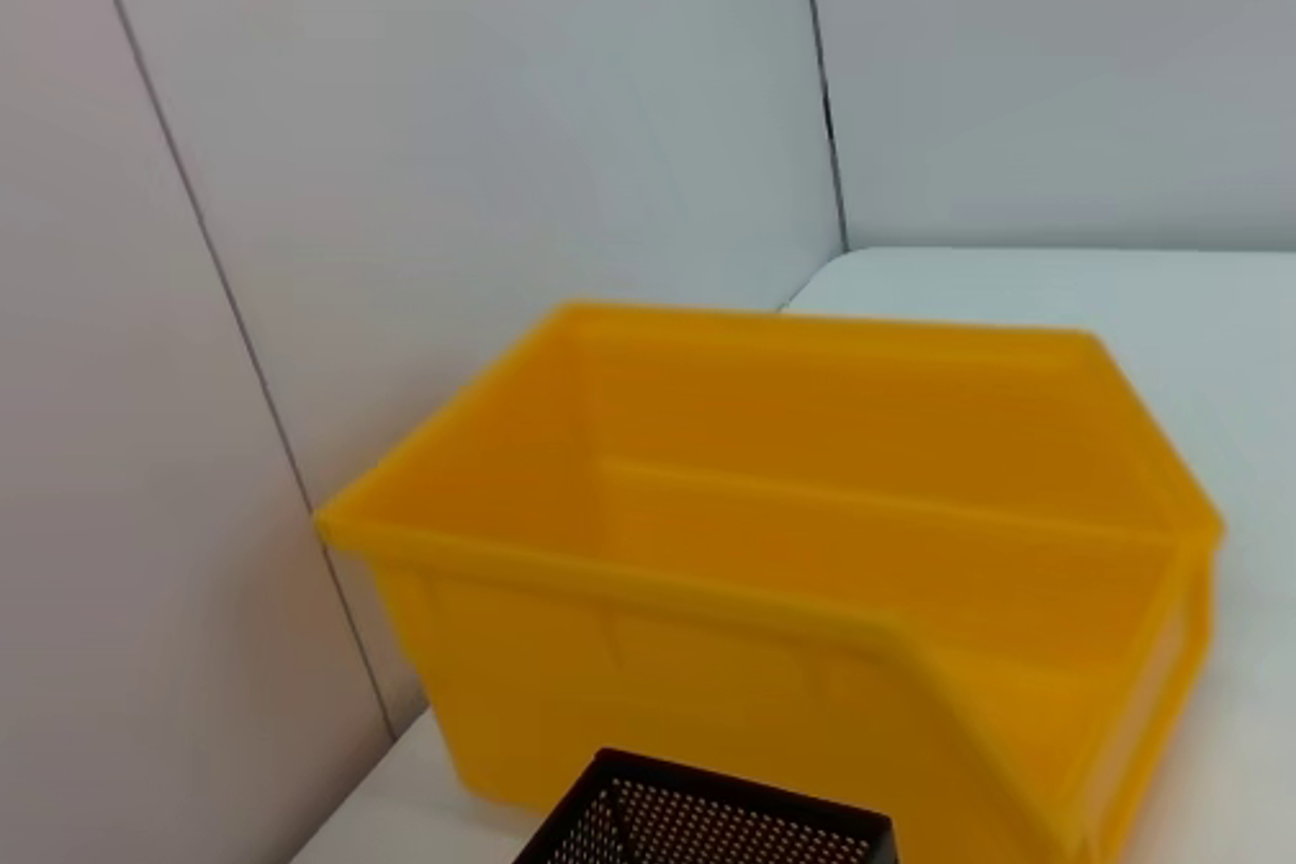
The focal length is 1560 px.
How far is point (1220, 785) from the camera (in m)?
0.451
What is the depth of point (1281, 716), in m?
0.468
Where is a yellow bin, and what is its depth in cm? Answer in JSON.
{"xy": [865, 561], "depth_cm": 51.5}
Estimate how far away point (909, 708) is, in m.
0.371
